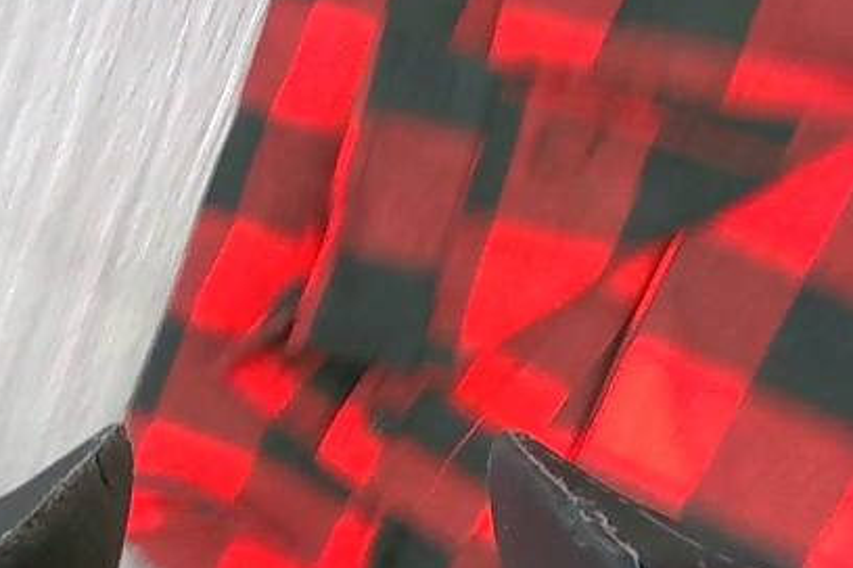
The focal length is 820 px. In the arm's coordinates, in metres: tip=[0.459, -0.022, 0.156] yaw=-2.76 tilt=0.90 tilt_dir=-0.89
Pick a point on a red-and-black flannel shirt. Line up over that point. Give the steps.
Red-and-black flannel shirt: pixel (611, 163)
Where the gripper would land: (455, 392)
Gap right in the image ≈ 0.048 m
Gap up in the image ≈ 0.069 m
Image right, in the arm's axes = (cos(yaw), sin(yaw)) = (cos(-2.76), sin(-2.76)) = (-0.928, -0.372)
Image up, in the arm's axes = (-sin(yaw), cos(yaw)) = (0.372, -0.928)
Move = gap right × image right + gap up × image up = 0.048 × (-0.928, -0.372) + 0.069 × (0.372, -0.928) = (-0.019, -0.082) m
Goal = tip + move = (0.459, -0.022) + (-0.019, -0.082) = (0.440, -0.104) m
Length of the move = √((-0.019)² + (-0.082)²) = 0.084 m
Lined up before moving (within 0.02 m)? 0.084 ≥ 0.02, so no
